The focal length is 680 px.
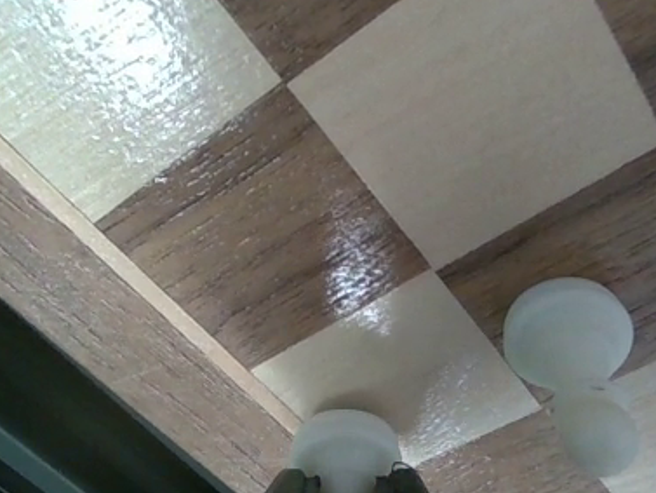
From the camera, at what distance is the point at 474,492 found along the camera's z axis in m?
0.108

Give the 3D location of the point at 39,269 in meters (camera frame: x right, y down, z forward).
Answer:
(-0.038, 0.003, 0.090)

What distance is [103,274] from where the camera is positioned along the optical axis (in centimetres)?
9.0

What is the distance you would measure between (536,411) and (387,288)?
3.1cm

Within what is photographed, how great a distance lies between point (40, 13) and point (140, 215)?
0.025 metres

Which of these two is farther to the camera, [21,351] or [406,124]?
[21,351]

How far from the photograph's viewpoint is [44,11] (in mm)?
72

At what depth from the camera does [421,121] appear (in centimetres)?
7.6

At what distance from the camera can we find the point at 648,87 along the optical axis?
7.2 centimetres

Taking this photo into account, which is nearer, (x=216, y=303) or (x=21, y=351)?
(x=216, y=303)

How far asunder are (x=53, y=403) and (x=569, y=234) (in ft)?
0.405

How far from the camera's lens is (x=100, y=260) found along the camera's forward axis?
0.291 feet

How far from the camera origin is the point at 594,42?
70mm

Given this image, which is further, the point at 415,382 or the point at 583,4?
the point at 415,382

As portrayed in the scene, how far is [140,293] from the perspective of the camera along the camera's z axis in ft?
0.299

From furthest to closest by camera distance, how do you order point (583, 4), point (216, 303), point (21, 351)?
point (21, 351) > point (216, 303) > point (583, 4)

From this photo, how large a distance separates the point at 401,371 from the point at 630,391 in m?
0.033

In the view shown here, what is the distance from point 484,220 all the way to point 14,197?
5.7 centimetres

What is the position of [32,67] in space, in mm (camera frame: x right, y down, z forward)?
(-32, -20, 75)

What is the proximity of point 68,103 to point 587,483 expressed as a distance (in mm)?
93

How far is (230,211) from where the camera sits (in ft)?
0.274

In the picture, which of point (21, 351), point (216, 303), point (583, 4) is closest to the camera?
point (583, 4)

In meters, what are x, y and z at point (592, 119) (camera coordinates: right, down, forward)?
(0.029, -0.014, 0.074)
